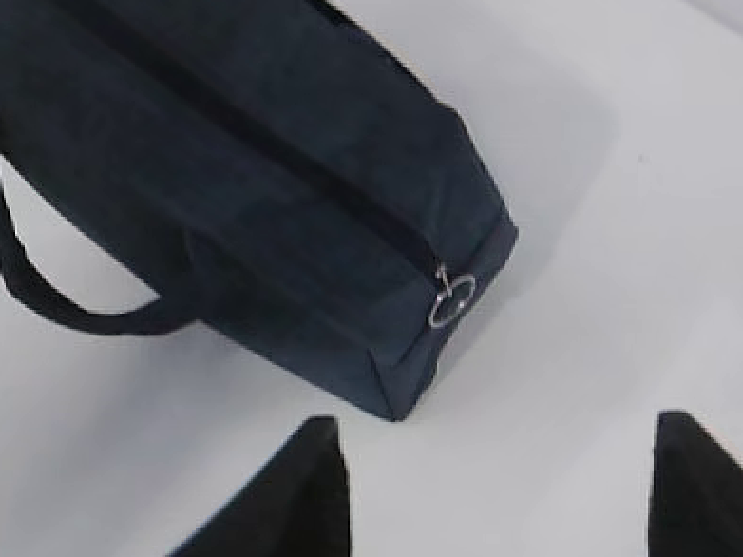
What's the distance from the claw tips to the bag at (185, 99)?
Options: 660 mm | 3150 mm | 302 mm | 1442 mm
302 mm
